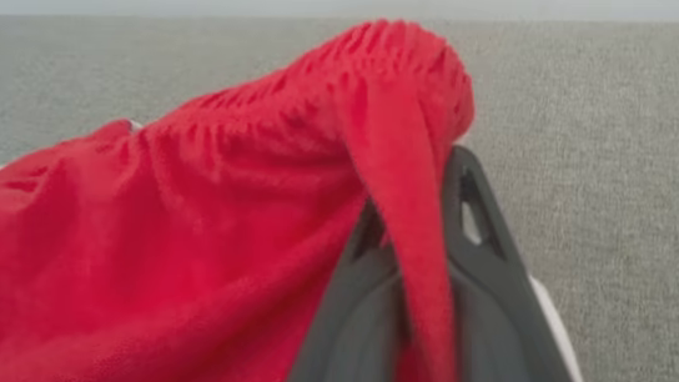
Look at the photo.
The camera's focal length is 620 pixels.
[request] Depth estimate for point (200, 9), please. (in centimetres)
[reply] approximately 57 cm
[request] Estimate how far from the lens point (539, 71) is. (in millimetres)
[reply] approximately 264 mm
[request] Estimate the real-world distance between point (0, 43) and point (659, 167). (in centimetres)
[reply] approximately 39 cm
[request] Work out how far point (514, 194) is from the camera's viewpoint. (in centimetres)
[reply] approximately 21 cm
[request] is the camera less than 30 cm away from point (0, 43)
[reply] nope
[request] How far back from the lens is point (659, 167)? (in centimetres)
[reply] approximately 20 cm
